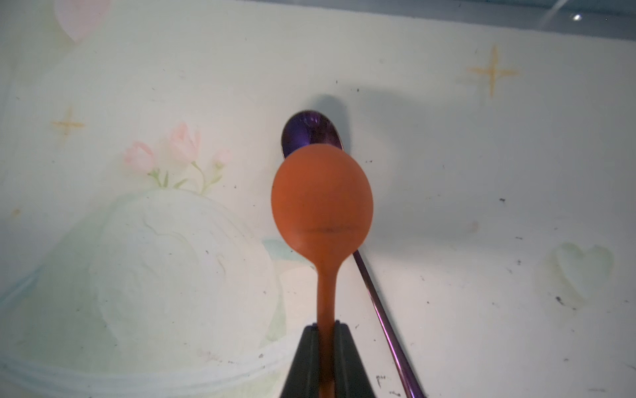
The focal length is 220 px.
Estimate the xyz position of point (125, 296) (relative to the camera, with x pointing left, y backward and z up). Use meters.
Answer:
(0.141, -0.163, -0.064)

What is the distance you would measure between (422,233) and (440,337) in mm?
64

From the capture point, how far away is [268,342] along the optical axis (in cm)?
15.3

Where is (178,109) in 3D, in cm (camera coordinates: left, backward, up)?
(11.0, -17.6, 6.9)

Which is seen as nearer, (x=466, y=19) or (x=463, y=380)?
(x=463, y=380)

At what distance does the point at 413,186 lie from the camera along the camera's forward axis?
15.7 cm

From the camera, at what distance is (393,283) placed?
0.496ft

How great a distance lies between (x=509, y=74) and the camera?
0.162 meters

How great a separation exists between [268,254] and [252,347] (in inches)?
2.33

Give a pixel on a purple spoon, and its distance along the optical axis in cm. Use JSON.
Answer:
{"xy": [310, 133], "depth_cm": 14.1}

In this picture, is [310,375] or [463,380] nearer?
[310,375]

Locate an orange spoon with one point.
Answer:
(321, 200)

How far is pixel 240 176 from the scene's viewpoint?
0.546 ft

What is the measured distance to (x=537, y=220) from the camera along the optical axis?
0.150m

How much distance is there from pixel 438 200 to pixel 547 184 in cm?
7.4

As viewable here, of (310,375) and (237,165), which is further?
(237,165)

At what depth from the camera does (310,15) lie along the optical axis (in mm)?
178

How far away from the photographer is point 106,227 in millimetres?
170

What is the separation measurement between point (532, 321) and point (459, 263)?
2.17 inches
